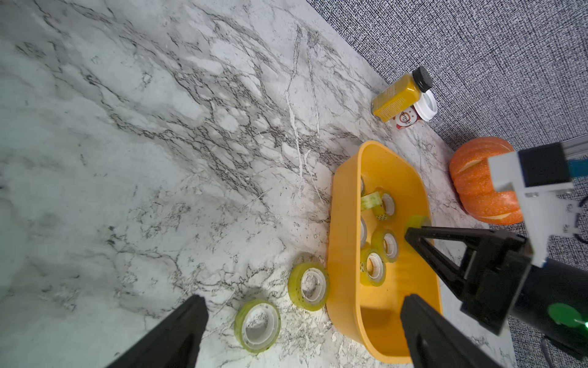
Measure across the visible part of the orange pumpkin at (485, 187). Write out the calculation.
Real size ≈ 19.8 cm
Edges: (479, 138), (490, 223)
Size in the image = sqrt((490 - 479)^2 + (223 - 138)^2) = 86 px
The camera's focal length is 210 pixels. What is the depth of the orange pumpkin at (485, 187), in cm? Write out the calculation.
Depth = focal length * real size / size in the image = 210 * 19.8 / 86 = 48.3 cm
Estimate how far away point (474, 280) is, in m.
0.181
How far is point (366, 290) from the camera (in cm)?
28.5
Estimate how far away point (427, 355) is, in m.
0.079
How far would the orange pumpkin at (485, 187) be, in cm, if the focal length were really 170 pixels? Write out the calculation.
Depth = focal length * real size / size in the image = 170 * 19.8 / 86 = 39.1 cm
